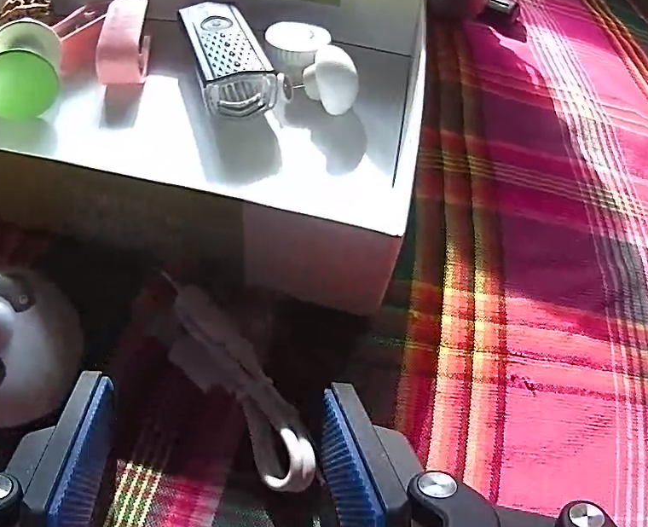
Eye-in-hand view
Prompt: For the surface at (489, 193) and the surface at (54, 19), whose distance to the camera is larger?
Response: the surface at (54, 19)

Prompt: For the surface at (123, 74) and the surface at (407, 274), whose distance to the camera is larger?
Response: the surface at (123, 74)

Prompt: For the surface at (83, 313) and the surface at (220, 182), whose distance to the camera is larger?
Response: the surface at (220, 182)

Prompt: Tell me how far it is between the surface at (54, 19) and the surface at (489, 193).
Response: 23.4cm

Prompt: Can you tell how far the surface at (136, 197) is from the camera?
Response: 12.4cm

